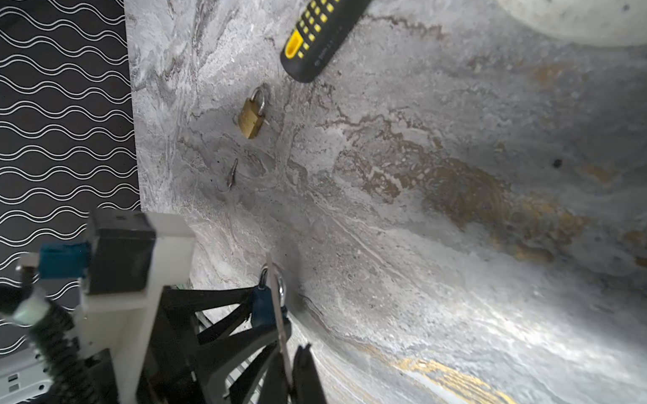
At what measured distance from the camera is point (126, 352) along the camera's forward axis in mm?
131

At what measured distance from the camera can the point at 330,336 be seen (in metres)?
0.212

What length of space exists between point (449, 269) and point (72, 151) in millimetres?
754

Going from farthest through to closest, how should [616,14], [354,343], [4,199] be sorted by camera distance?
[4,199]
[354,343]
[616,14]

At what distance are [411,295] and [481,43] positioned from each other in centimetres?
12.0

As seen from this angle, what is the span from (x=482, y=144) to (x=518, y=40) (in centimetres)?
3.9

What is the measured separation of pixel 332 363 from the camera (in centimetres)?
21.3

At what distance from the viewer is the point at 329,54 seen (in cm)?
17.8

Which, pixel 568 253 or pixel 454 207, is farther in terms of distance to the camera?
pixel 454 207

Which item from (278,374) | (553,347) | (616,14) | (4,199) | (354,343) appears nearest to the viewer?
(278,374)

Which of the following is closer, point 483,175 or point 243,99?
point 483,175

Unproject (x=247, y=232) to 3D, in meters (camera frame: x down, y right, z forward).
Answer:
(0.029, -0.081, 0.285)

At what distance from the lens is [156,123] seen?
0.469m

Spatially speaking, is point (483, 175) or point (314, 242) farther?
point (314, 242)

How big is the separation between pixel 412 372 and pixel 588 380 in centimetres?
7.6

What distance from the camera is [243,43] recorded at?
25.8cm

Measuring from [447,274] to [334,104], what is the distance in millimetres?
117

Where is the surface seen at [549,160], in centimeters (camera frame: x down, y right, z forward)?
(-1.5, 8.6, 12.0)

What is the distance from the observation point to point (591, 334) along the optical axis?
0.381 ft

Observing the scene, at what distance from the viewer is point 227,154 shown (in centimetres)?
29.9

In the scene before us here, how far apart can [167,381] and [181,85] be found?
0.353 m

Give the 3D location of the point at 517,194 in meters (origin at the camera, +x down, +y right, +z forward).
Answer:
(-0.003, 0.079, 0.128)

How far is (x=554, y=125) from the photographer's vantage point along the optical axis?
4.65 inches
